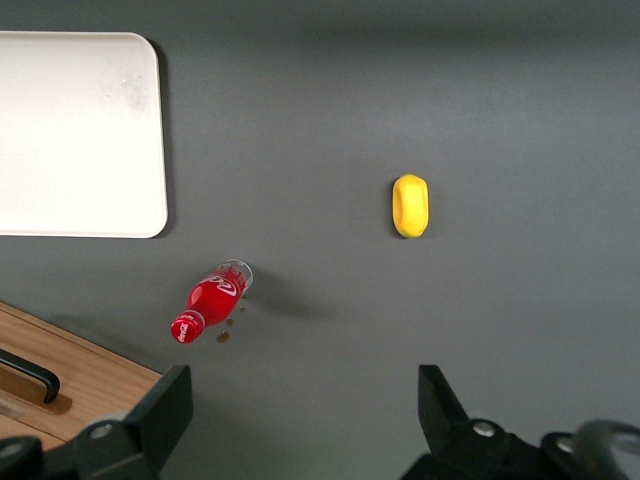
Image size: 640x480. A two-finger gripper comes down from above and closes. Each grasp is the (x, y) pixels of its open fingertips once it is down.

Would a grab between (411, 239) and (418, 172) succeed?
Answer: Yes

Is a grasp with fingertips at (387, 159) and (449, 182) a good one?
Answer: No

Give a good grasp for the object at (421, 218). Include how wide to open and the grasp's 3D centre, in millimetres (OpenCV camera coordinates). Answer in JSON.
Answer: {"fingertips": [[386, 207], [430, 205]], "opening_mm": 59, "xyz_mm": [111, -45, 512]}

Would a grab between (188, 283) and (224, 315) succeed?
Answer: No

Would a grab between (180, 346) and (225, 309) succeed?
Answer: Yes

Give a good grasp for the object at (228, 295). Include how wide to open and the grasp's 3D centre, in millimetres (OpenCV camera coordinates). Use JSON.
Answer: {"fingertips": [[180, 299], [217, 329]], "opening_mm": 50, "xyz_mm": [-132, 78, 403]}

